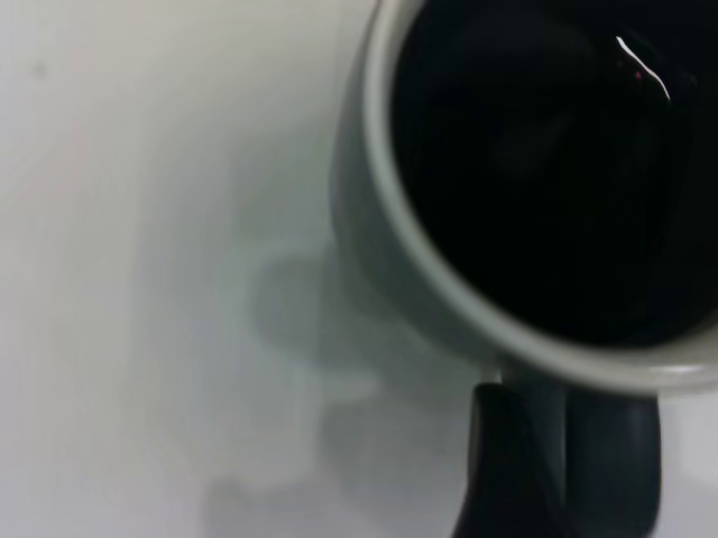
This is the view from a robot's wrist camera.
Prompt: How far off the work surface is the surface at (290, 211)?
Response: about 0 mm

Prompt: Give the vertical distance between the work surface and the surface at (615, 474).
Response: about 46 mm

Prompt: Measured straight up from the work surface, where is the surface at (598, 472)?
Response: about 46 mm

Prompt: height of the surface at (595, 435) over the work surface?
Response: about 45 mm

